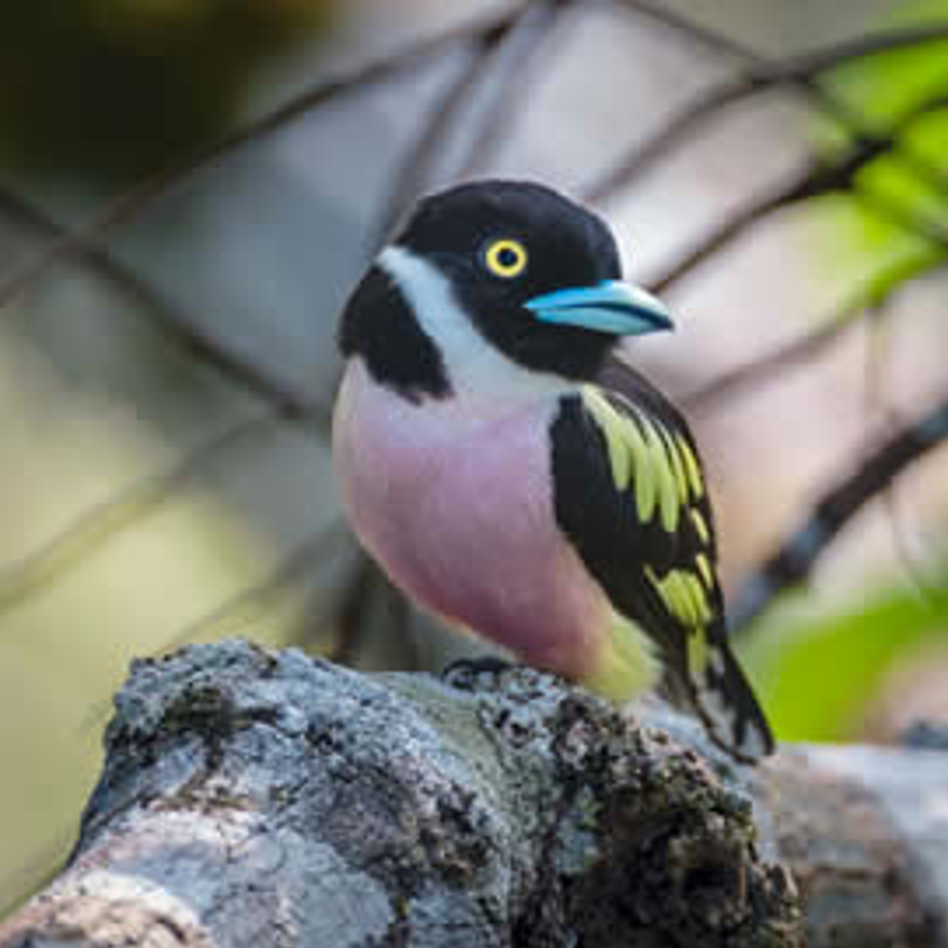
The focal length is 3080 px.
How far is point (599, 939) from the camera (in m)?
0.610
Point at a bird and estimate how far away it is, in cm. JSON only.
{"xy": [536, 453], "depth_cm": 63.7}
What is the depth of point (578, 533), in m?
0.642
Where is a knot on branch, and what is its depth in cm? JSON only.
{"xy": [617, 900], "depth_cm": 61.1}
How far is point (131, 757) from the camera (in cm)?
55.6
